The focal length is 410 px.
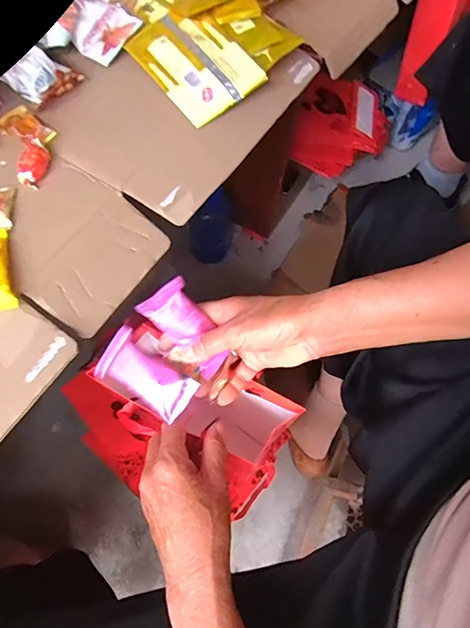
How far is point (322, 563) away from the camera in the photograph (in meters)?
0.380

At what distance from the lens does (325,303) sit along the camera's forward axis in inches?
12.56

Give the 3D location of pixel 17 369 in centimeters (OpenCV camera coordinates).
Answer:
(-18.3, 4.7, 35.0)

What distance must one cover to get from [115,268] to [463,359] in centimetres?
36.6

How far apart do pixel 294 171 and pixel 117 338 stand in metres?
0.659

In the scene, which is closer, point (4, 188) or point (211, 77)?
point (4, 188)

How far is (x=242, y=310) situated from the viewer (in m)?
0.344

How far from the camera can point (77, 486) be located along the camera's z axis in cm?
73.2

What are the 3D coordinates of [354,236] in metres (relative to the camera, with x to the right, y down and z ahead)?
(0.162, -0.105, 0.562)

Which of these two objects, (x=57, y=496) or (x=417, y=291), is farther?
(x=57, y=496)

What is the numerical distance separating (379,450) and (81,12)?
23.54 inches

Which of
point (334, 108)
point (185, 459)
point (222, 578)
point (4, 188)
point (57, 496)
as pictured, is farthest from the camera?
point (334, 108)

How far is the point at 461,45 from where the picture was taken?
2.221 feet

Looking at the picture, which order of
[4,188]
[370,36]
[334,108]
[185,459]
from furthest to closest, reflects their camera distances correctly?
[334,108] → [370,36] → [4,188] → [185,459]

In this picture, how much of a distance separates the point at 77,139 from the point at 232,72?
0.632ft

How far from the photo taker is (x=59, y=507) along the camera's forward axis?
2.316 ft

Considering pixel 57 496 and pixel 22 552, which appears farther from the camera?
pixel 57 496

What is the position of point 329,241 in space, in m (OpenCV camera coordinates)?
(0.223, -0.171, 0.981)

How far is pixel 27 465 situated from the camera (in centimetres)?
72.4

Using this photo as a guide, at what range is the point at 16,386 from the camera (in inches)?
13.60

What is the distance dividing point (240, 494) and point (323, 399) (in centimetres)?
19.7

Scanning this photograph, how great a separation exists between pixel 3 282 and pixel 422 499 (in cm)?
44.2

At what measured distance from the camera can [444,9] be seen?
83.5 cm
